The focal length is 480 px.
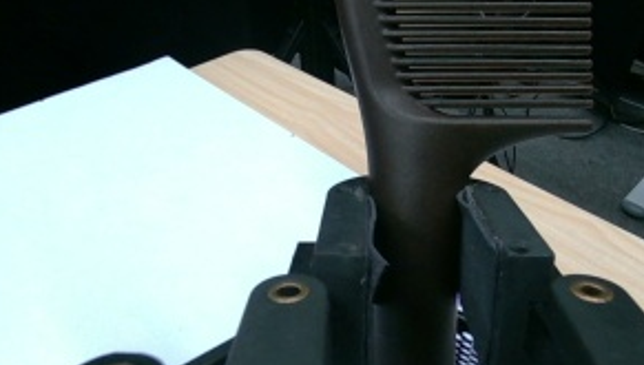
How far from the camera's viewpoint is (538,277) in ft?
0.215

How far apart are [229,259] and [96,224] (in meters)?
0.097

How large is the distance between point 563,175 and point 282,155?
3.876ft

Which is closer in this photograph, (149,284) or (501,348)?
(501,348)

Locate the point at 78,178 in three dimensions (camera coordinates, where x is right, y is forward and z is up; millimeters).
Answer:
(-172, 363, 3)

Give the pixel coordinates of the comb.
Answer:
(426, 180)

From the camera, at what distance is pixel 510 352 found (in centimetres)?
6.9

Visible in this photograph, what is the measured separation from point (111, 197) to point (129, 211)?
0.071 feet

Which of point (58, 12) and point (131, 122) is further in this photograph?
point (58, 12)

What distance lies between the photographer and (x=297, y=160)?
36.4 cm

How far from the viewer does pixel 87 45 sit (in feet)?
3.192

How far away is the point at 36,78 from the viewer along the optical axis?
3.035 ft

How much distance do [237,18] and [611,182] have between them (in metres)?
1.105

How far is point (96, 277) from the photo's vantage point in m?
0.290

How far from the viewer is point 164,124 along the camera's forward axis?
41.1 cm

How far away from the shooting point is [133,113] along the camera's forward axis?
1.393ft

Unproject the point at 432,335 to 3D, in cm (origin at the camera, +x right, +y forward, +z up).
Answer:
(2.1, 8.9, -2.9)

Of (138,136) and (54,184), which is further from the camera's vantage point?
(138,136)
